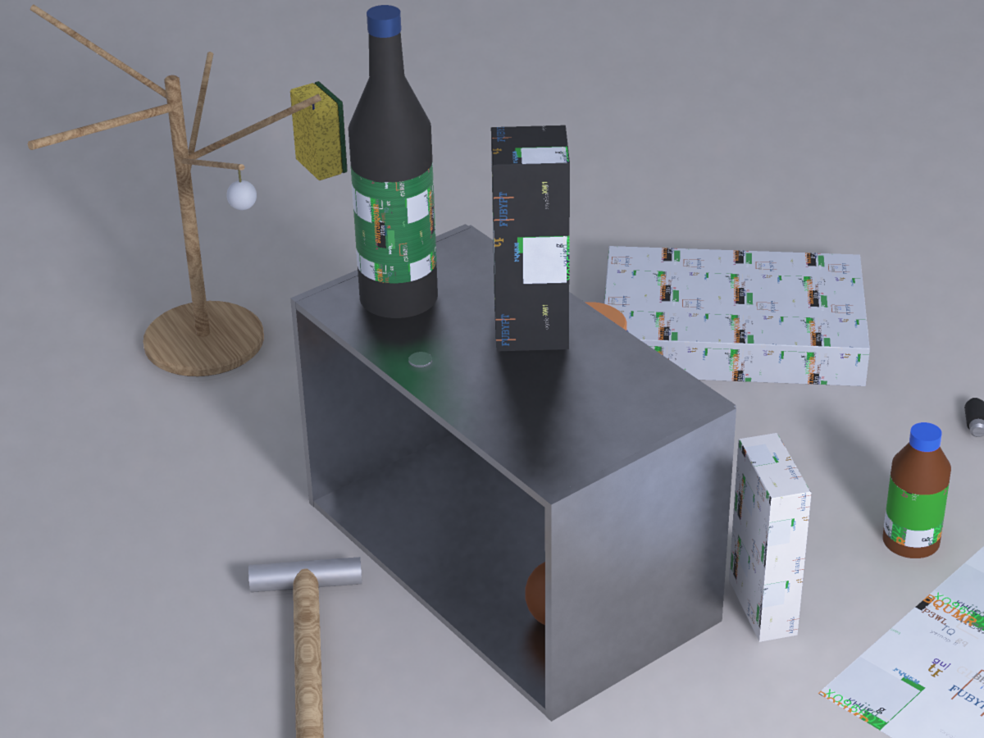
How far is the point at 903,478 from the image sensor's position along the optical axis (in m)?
1.981

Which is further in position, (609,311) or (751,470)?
(609,311)

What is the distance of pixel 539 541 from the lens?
6.720ft

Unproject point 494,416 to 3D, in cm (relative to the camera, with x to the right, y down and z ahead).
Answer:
(0.2, 4.3, 180.7)

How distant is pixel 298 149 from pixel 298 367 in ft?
1.206

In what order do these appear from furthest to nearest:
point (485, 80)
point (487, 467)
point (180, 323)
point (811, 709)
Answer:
1. point (485, 80)
2. point (180, 323)
3. point (487, 467)
4. point (811, 709)

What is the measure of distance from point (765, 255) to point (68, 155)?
37.64 inches

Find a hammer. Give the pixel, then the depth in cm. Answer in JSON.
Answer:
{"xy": [307, 625], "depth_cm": 193.1}

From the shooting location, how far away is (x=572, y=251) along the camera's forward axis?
2498mm

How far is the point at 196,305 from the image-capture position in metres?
2.314

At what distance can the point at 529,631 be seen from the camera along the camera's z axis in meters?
1.943

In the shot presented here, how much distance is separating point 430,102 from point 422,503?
0.873 metres

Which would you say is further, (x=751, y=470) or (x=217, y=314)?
(x=217, y=314)

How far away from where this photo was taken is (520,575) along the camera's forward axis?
6.588 ft

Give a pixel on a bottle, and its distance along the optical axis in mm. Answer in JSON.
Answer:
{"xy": [917, 494], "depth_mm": 1983}

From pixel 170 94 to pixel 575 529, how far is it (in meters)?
0.723

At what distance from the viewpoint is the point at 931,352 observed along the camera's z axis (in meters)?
2.314

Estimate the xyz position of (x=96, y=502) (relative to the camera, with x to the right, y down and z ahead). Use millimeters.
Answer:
(-414, 139, 2124)

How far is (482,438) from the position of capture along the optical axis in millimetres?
1782
